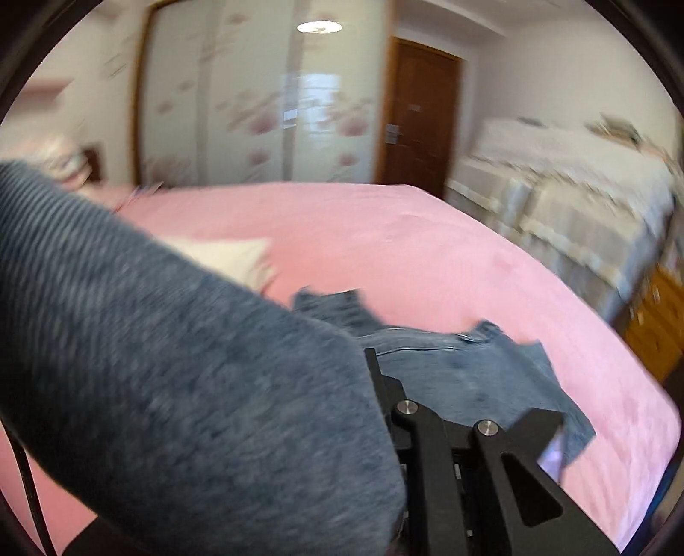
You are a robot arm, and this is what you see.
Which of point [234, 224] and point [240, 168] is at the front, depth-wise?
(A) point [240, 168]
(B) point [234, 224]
(B)
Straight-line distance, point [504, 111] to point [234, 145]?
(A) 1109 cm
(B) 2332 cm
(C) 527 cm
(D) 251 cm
(D)
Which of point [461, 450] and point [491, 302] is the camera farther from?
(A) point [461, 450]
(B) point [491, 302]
(B)
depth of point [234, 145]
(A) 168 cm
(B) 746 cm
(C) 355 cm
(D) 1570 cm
(A)
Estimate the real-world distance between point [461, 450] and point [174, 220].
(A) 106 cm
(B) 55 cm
(A)
